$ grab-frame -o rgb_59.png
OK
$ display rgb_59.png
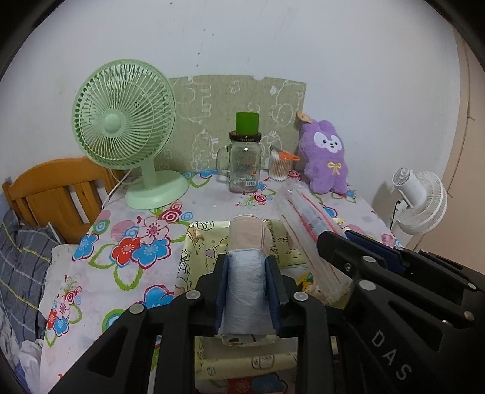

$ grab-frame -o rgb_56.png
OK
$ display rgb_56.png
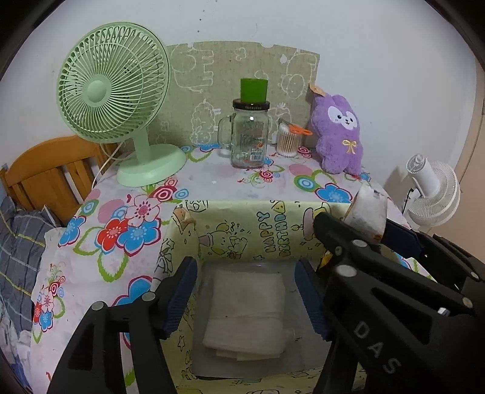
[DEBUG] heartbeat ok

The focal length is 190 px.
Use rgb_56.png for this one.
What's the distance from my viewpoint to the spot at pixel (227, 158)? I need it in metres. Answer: 0.421
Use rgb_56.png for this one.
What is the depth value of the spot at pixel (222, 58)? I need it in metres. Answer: 0.328
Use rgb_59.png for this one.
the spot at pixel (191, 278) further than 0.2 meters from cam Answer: no
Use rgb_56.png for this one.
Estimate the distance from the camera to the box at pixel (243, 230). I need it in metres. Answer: 0.173
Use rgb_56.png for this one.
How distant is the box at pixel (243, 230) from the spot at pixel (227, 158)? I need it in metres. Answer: 0.288
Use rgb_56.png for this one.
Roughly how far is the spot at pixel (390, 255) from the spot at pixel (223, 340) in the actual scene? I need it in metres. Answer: 0.164
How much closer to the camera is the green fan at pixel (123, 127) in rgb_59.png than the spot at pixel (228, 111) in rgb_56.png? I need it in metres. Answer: 0.191
